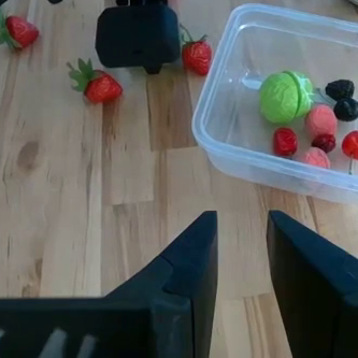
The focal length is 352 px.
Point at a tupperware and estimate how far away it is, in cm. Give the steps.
Location: (310, 106)
Edges: (296, 191), (338, 20)
Apparent size = √((338 - 296)² + (191 - 20)²) = 176 px
True size ≈ 16.4 cm
Distance = focal length · true size / apparent size = 352 · 16.4 / 176 = 32.8 cm
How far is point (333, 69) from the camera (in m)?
0.38
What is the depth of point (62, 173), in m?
0.30
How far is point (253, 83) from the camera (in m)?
0.36
